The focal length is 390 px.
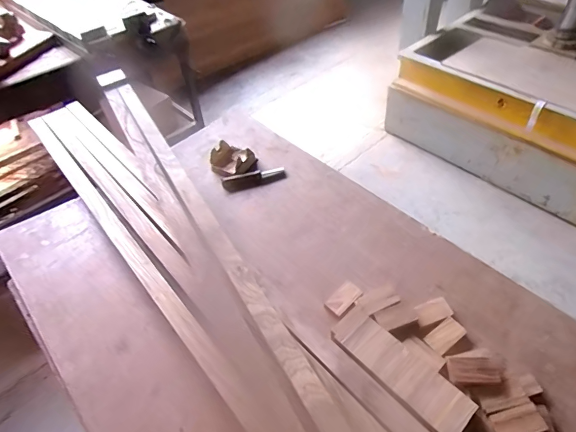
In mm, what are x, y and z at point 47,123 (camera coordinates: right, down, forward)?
(-813, -314, 1350)

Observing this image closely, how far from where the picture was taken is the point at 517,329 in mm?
771

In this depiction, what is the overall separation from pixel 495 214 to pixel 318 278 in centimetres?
131.4

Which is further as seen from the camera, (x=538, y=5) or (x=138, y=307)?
(x=538, y=5)

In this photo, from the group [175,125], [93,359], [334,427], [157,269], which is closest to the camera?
[334,427]

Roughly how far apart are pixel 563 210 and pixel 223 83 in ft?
7.34

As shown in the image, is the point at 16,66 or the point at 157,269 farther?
the point at 16,66

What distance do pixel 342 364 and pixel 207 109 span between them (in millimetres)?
2176

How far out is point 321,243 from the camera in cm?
96.3

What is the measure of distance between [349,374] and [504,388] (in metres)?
0.27

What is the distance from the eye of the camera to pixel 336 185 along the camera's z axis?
1080 mm

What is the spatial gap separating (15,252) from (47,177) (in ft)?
4.43

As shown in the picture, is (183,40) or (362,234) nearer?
(362,234)

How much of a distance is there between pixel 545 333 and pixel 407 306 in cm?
27.1

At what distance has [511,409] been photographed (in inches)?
25.43

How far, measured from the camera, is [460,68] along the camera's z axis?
1.90m

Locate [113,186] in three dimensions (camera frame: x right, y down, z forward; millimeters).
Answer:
(-504, -86, 1144)

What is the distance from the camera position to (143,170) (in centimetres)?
113.2

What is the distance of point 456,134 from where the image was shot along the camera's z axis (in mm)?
2012

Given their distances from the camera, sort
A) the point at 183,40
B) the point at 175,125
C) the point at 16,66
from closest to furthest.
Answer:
the point at 16,66 → the point at 183,40 → the point at 175,125

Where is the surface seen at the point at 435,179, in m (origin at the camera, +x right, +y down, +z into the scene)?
(0.769, -0.189, 1.990)

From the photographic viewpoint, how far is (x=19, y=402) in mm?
1477

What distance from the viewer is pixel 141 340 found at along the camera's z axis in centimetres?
83.4
